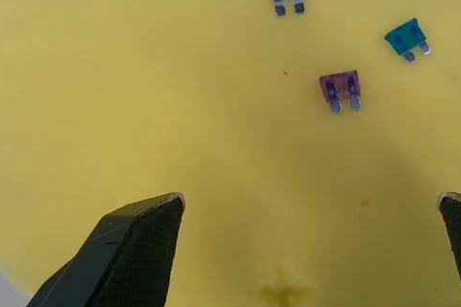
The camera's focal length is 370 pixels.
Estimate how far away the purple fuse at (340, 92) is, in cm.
17.5
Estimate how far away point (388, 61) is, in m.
0.182
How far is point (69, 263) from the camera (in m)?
0.063
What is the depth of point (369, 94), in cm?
17.7
